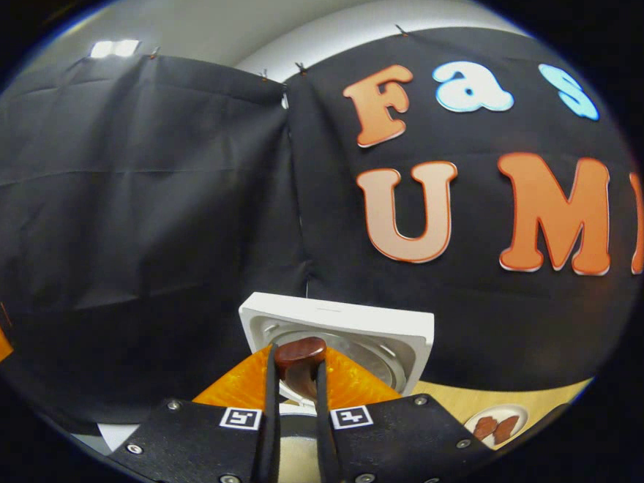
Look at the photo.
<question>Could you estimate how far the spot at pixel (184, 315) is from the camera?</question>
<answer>Its depth is about 533 mm.</answer>
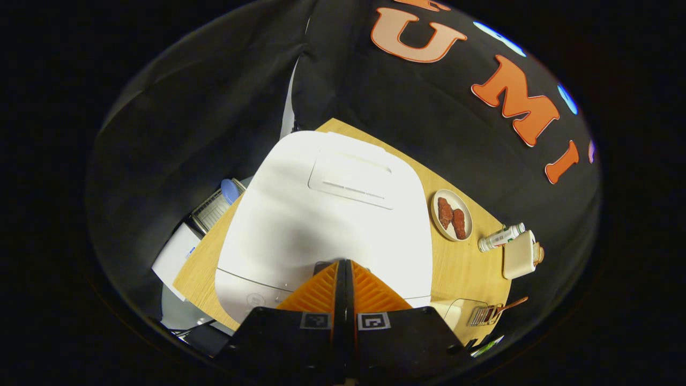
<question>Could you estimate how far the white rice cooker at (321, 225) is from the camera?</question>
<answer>Its depth is about 192 mm.</answer>
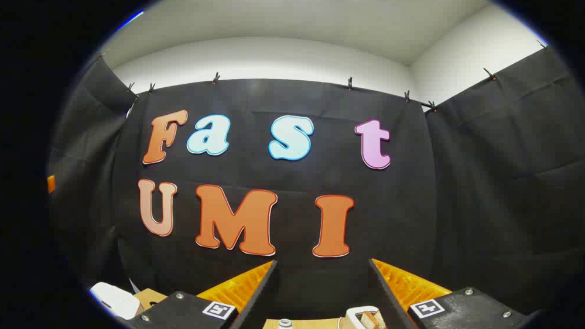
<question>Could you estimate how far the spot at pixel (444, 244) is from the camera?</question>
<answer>Its depth is about 592 mm.</answer>
